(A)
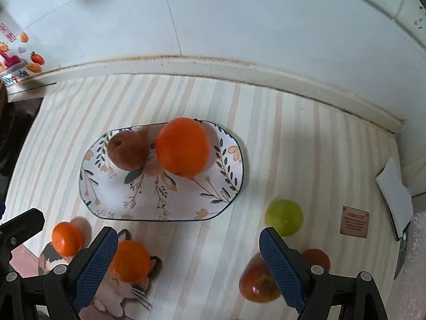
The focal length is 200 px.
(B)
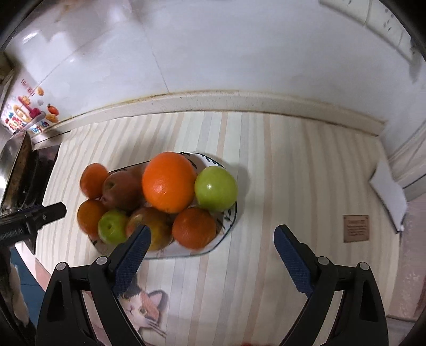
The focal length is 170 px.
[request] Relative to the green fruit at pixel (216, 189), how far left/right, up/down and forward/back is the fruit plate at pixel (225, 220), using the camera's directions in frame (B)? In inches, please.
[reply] right 0.5, down 1.7 and forward 1.3
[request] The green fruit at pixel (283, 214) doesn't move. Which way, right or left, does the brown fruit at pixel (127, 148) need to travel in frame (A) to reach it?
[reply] right
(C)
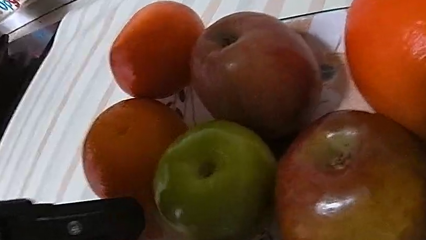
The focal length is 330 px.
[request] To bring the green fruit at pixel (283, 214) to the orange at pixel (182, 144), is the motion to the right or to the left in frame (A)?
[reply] left
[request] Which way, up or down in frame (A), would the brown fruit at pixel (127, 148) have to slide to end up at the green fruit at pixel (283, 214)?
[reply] down
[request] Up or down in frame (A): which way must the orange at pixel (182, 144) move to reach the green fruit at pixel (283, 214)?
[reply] down
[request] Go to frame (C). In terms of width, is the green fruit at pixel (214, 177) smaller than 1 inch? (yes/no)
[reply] no
